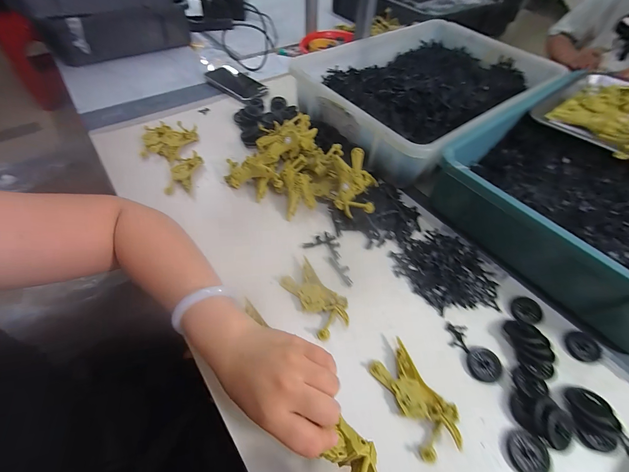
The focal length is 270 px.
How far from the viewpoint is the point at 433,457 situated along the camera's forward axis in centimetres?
24.8

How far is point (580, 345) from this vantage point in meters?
0.317

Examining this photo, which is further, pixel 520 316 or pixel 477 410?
pixel 520 316

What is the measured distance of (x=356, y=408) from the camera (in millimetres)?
281

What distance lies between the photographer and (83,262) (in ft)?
0.855

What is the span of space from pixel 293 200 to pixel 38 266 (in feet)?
0.948

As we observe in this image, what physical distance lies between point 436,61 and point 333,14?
605mm

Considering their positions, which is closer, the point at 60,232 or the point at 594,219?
the point at 60,232

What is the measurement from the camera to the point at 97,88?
23.63 inches

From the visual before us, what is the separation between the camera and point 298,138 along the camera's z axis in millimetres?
427

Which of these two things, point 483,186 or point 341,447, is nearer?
point 341,447

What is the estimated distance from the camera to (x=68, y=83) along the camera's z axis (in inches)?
24.25

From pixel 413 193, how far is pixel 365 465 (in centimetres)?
39.2

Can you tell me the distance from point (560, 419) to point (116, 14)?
108.1cm

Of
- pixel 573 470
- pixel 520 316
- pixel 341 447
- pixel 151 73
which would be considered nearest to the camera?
pixel 341 447

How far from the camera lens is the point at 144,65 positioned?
696mm

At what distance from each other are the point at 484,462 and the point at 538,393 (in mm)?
92

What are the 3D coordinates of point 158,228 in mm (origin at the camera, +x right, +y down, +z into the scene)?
(-163, -8, 277)

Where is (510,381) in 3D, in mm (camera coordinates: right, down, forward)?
(219, 162, 296)

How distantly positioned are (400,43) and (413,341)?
71.9 cm

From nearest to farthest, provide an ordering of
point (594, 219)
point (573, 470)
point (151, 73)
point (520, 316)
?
point (573, 470), point (520, 316), point (594, 219), point (151, 73)

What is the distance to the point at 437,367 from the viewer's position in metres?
0.301

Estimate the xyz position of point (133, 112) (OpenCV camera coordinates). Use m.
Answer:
(-0.383, -0.261, 0.562)
